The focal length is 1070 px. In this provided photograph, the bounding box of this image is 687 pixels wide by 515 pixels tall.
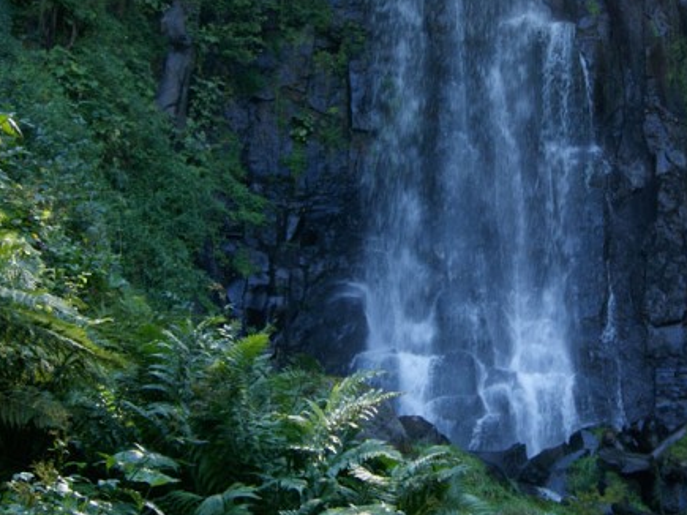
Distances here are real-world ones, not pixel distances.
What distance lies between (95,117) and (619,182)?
29.5 feet

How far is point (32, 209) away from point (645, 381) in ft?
37.1

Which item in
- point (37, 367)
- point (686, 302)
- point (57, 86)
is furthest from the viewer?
point (686, 302)

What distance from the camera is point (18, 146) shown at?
31.9ft

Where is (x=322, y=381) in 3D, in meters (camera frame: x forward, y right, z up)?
(8.53, -0.15, -0.96)

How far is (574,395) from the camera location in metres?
16.6

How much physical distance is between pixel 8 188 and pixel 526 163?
11.6 metres

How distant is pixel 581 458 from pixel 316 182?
22.6 feet

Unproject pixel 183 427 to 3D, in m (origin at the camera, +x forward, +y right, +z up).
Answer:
(5.59, -0.79, -0.84)

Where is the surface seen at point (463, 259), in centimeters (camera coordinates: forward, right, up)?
(1802, 202, -4)

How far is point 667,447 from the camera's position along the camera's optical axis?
14327 millimetres

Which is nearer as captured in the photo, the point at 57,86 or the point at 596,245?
the point at 57,86

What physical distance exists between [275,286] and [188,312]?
238 inches

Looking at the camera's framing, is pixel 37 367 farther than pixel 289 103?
No

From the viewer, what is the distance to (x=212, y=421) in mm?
5806

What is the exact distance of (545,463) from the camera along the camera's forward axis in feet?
46.2

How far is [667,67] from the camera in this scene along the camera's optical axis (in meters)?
18.6

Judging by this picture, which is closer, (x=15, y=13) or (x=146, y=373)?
(x=146, y=373)

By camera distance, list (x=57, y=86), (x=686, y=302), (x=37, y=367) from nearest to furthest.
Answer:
(x=37, y=367) < (x=57, y=86) < (x=686, y=302)

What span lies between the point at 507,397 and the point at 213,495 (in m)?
11.5

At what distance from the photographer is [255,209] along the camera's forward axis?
56.8 feet

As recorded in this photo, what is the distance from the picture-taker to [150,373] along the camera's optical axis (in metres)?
5.90

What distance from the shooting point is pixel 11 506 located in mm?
3740
